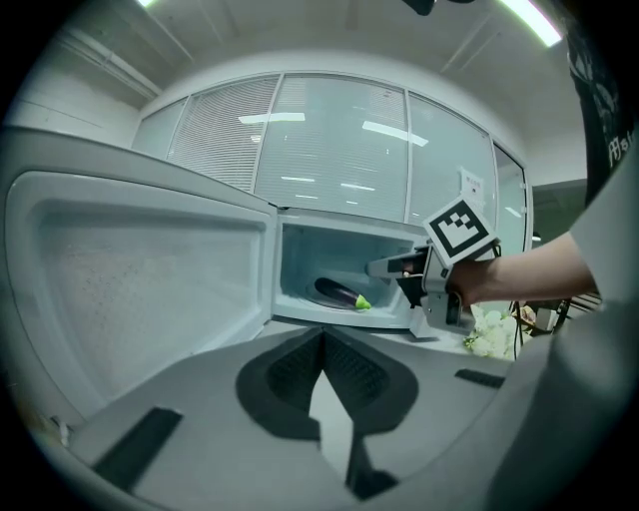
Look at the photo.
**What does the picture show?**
A gripper's wide-angle view of an open white compartment with an eggplant inside, while a person holds another gripper device beside it.

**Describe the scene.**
A white compartment with its door swung open to the left holds a dark purple eggplant with a green stem. On the right, a person's hand holds a gripper device with a black-and-white square marker, reaching toward the compartment. Behind it are glass partition panels with blinds, and the camera's own black gripper fingers are in the foreground.

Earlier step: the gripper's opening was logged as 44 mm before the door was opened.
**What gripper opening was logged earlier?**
The logged gripper opening was 44 mm.

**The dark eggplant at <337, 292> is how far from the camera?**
35.4 cm.

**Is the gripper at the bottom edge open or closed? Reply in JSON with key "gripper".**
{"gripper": "closed"}

